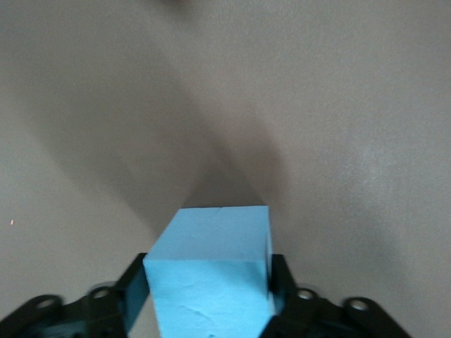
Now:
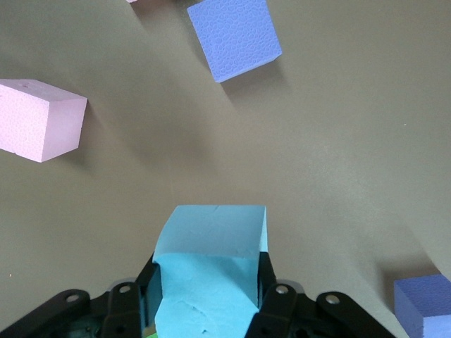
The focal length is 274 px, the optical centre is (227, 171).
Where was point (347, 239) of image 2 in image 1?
out of view
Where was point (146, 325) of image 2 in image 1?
on the gripper
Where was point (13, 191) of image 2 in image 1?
[29, 55]
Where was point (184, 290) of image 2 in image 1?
moved
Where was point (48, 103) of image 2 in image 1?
out of view
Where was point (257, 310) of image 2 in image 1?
moved
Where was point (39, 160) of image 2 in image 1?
out of view
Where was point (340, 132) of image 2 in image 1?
out of view
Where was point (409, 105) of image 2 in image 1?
out of view
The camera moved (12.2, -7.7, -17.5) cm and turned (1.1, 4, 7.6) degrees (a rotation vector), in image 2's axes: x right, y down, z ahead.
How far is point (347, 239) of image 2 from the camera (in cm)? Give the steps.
In image 1: out of view, so can't triangulate
Depth by eye: about 33.7 cm
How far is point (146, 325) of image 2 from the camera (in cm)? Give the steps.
In image 1: it moves with the camera, so can't triangulate
Depth by eye: about 12.2 cm
